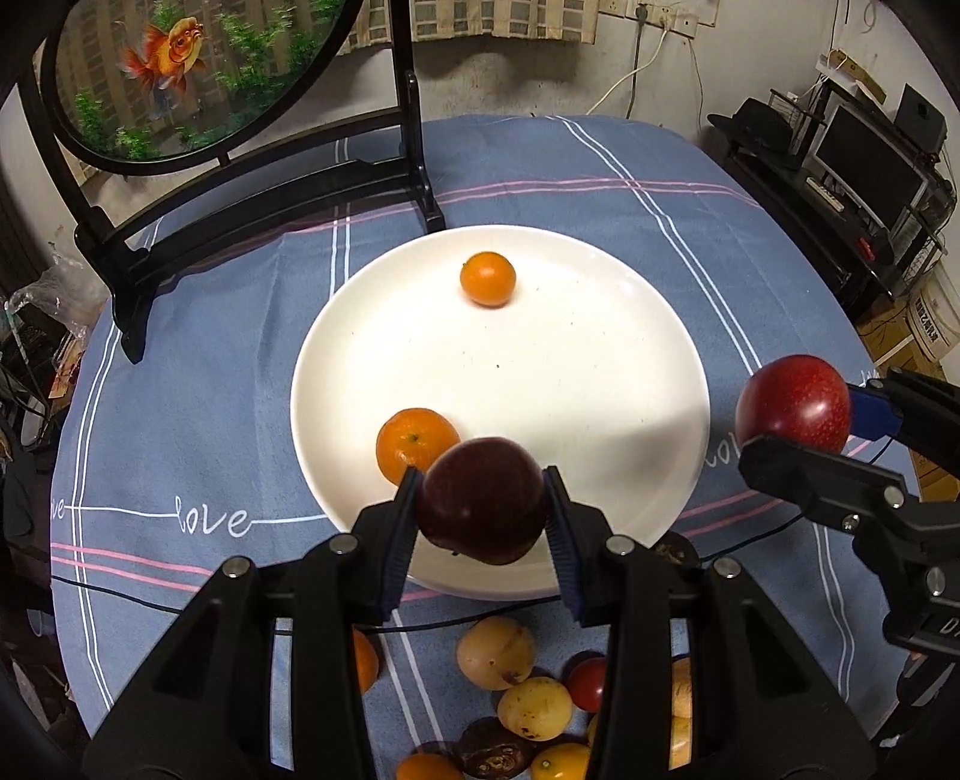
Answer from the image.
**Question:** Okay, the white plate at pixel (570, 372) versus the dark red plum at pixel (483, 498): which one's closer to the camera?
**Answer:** the dark red plum

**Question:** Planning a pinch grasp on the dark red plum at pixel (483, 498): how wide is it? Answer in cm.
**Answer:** approx. 3.7 cm

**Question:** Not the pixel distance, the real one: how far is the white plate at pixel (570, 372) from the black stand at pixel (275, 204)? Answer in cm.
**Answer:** approx. 30.4 cm

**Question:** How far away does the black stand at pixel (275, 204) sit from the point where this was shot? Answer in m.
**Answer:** approx. 0.282 m

